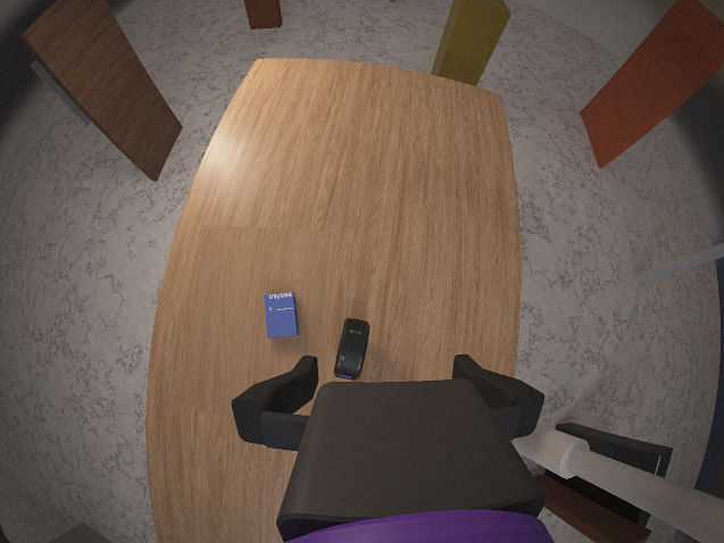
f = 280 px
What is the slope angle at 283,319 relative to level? about 0°
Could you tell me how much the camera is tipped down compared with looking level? about 77°
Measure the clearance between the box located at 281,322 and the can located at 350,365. about 2.6 inches
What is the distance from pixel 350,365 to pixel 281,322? about 5.3 inches
